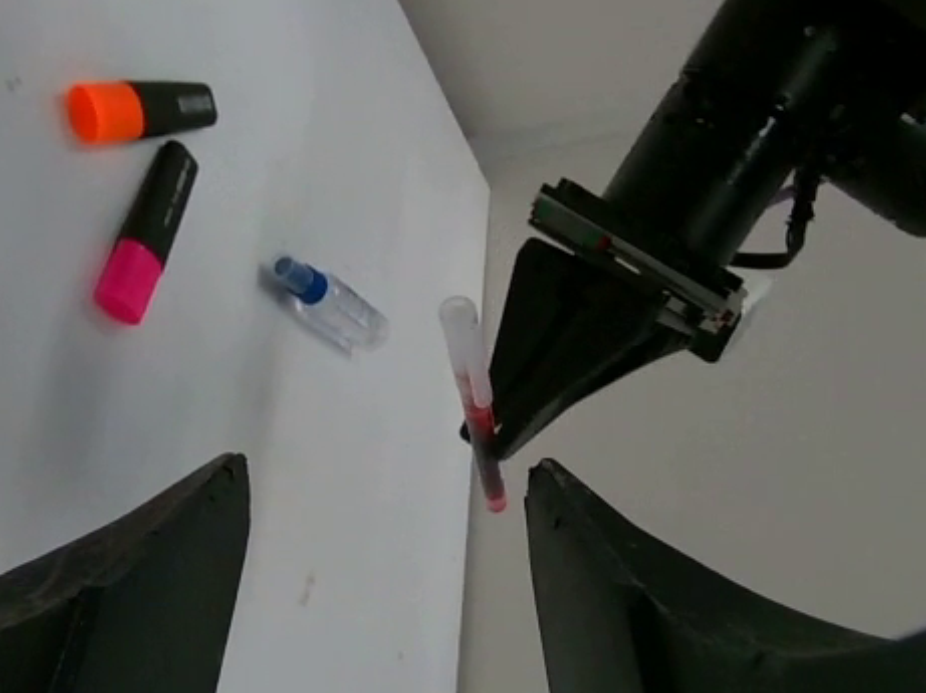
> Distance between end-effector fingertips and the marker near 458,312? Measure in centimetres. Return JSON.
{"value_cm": 10.4}
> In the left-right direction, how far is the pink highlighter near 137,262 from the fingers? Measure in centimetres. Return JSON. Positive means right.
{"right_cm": -12.5}
